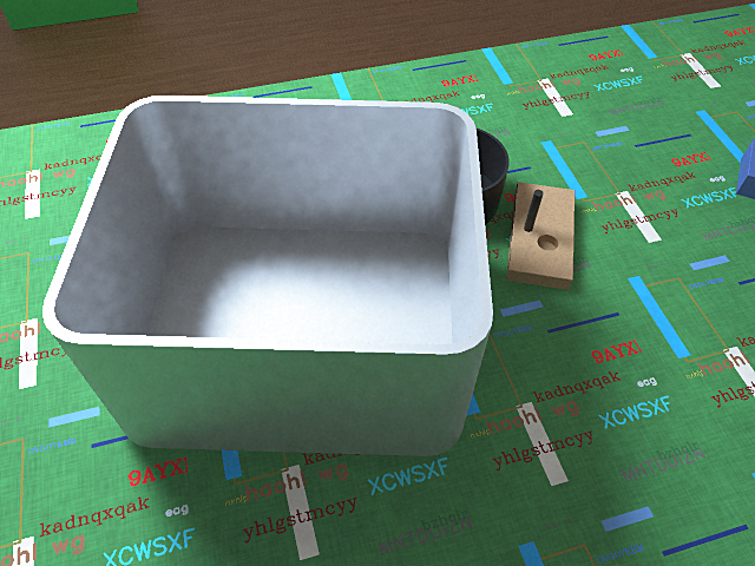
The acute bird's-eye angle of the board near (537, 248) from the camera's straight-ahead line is 10°.
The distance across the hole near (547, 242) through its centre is 1.8 cm.
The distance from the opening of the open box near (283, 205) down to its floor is 14.0 cm.
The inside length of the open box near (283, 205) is 24.4 cm.
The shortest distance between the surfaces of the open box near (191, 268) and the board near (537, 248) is 4.4 cm.
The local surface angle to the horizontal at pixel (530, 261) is 0°.
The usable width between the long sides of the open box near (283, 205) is 20.1 cm.
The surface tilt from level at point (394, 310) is 0°.
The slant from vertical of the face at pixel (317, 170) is 0°.
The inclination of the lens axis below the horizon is 54°.
